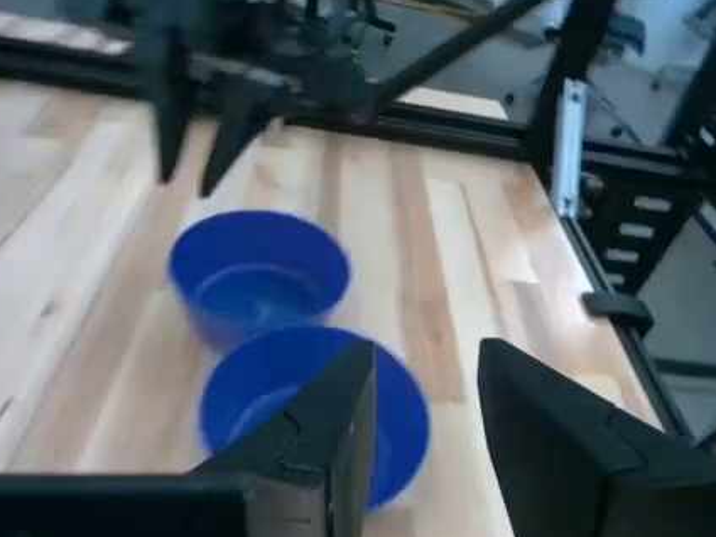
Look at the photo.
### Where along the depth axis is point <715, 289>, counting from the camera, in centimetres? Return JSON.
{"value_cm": 218.0}

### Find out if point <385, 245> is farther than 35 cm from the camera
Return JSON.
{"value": true}

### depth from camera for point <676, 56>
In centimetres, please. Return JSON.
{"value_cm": 348.4}

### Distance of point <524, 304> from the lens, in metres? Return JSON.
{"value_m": 0.460}

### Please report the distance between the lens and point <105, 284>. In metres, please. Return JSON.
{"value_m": 0.397}

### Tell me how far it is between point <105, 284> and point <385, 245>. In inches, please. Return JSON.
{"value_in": 9.0}

